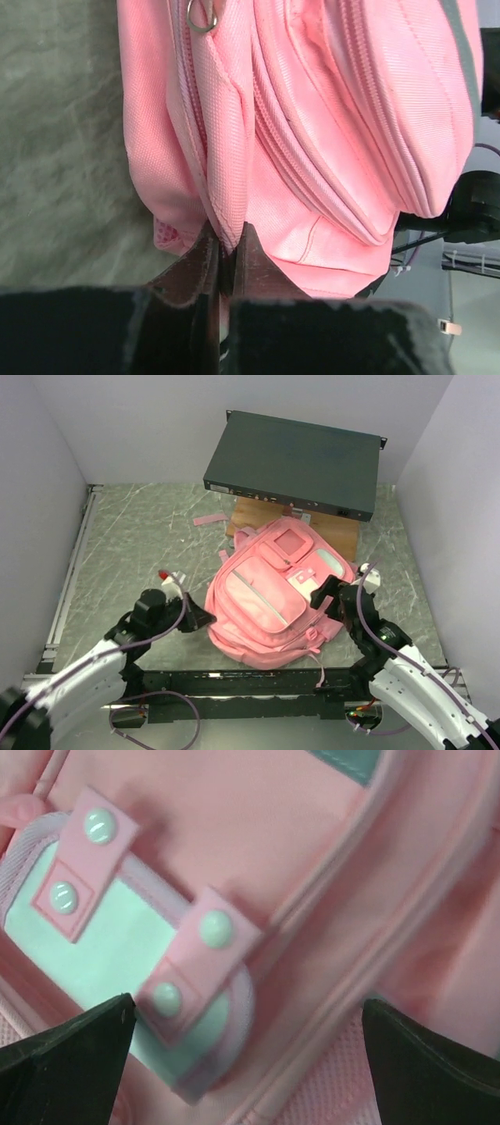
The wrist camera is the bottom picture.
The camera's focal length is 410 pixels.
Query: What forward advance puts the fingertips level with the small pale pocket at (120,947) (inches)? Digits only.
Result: 0.7
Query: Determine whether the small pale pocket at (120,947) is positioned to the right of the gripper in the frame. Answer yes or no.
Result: no
